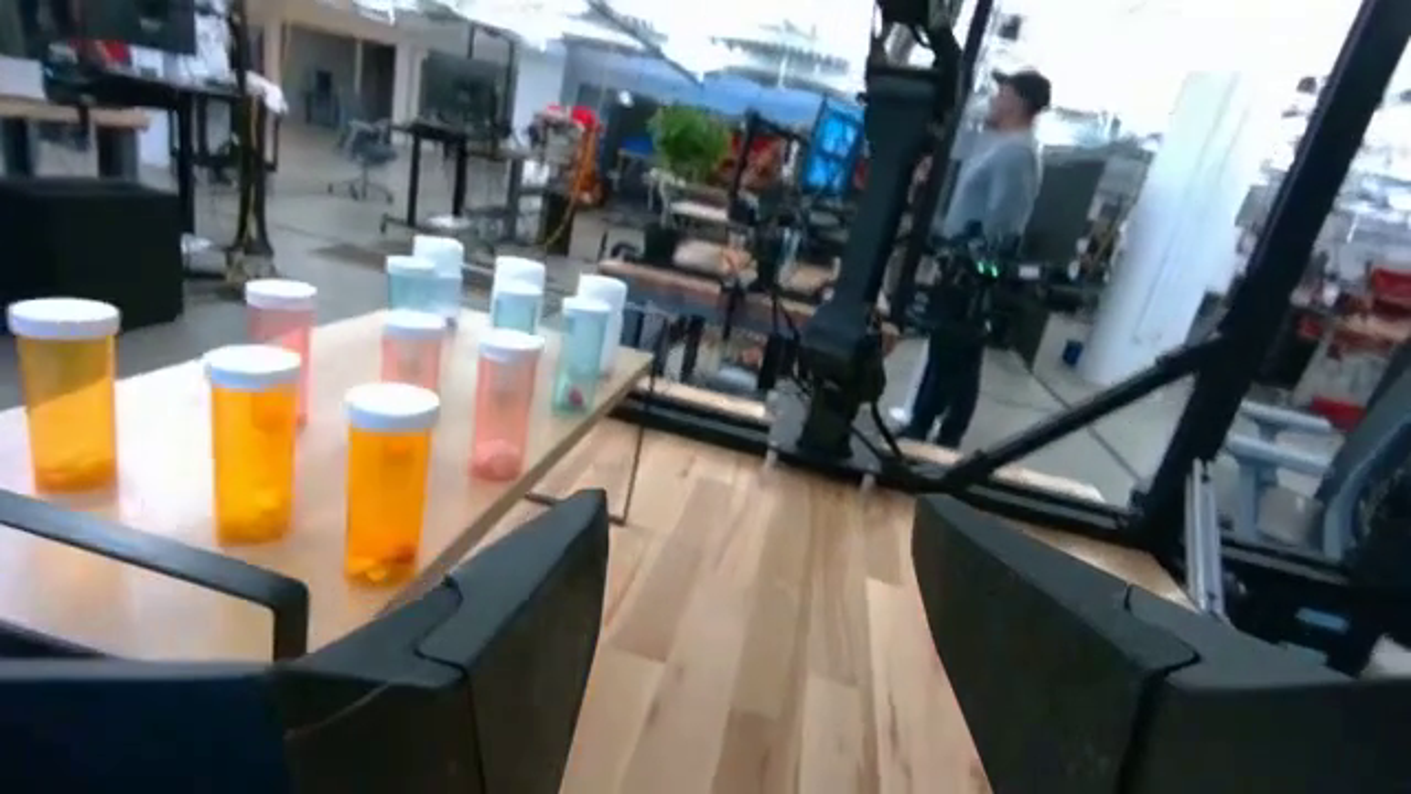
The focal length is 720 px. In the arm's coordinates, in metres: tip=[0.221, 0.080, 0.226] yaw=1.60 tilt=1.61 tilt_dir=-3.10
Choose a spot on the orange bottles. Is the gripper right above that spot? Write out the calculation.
Orange bottles: pixel (256, 442)
Going straight down, the gripper lands: below the picture
Offset right in the picture ~ -0.147 m
Offset up in the picture ~ 0.110 m
Picture right, in the arm's axes = (cos(yaw), sin(yaw)) = (cos(1.60), sin(1.60)) = (-0.029, 1.000)
Picture up, in the arm's axes = (-sin(yaw), cos(yaw)) = (-1.000, -0.029)
Move = offset right * picture right + offset up * picture up = -0.147 * (-0.029, 1.000) + 0.110 * (-1.000, -0.029) = (-0.106, -0.150) m
Target = tip + move = (0.221, 0.080) + (-0.106, -0.150) = (0.115, -0.070) m
Distance to move = sqrt((-0.106)**2 + (-0.150)**2) = 0.184 m
Lined up (within 0.02 m)? 0.184 >= 0.02, so no
